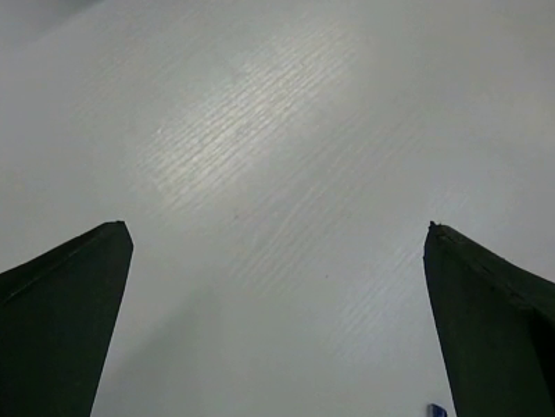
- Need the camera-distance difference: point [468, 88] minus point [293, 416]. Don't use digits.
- fifty-four millimetres
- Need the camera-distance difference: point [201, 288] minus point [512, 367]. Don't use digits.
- two hundred thirty-five millimetres
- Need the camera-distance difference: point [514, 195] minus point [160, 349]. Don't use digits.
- eighty-two millimetres
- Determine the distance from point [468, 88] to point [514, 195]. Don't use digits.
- eighty-seven millimetres
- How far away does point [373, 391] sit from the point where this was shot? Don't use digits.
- three hundred fifty-six millimetres
